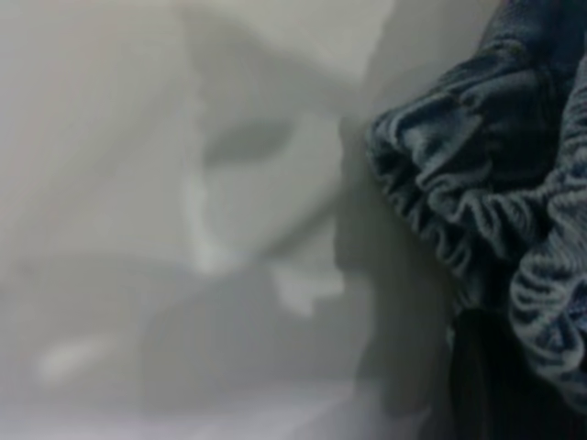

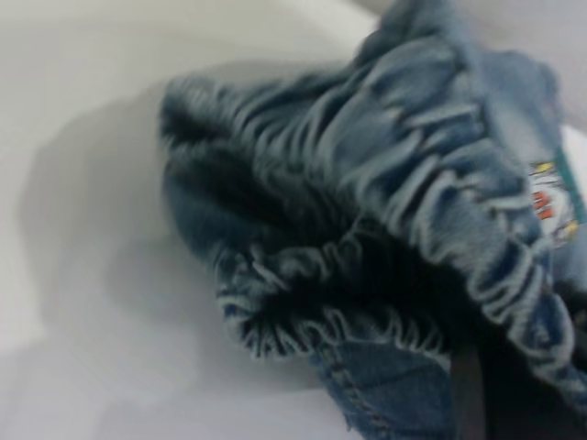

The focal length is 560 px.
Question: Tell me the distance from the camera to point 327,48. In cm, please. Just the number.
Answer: 32.8

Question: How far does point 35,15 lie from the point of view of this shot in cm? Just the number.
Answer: 20.7

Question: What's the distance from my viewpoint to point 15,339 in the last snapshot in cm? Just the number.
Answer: 19.0

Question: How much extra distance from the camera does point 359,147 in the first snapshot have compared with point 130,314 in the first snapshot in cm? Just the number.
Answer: 2.4

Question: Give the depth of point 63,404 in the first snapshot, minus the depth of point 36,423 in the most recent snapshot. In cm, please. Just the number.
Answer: -8.6

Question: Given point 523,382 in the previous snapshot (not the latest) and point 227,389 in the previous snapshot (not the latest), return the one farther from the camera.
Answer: point 227,389 in the previous snapshot (not the latest)

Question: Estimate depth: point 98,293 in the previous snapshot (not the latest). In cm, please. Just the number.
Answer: 10.8

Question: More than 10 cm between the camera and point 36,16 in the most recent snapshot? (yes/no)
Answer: yes

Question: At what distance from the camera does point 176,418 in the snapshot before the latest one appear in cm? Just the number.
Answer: 11.6

